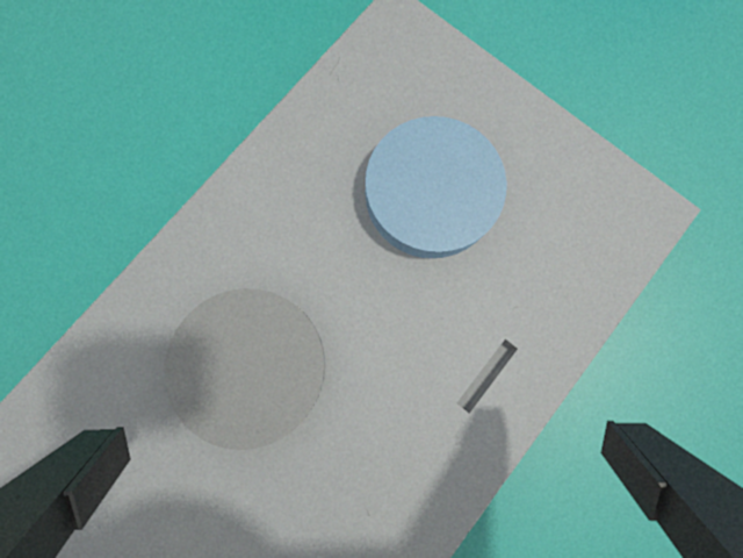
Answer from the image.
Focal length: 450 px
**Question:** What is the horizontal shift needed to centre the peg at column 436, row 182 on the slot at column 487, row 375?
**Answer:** 0.061 meters

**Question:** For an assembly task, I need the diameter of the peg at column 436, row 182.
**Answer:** 0.044 meters

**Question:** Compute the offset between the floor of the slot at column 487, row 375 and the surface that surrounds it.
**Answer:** 0.005 meters

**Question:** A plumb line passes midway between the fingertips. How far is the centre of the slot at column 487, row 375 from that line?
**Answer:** 0.040 meters

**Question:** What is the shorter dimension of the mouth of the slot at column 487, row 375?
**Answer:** 0.005 meters

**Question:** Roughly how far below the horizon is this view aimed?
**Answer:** 81 deg

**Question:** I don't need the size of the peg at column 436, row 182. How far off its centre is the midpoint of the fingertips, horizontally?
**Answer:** 0.073 meters

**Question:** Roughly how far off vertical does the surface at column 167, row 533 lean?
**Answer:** 90 deg

